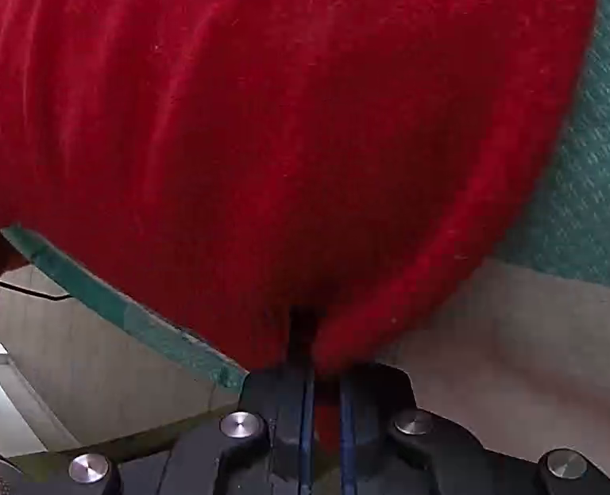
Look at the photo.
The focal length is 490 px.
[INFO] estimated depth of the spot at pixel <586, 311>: 7.7 centimetres
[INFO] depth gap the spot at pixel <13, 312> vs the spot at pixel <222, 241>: 110.2 centimetres
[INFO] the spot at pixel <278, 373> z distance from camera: 10.2 centimetres
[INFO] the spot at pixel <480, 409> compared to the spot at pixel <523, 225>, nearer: The spot at pixel <523, 225>
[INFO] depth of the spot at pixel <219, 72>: 10.8 centimetres
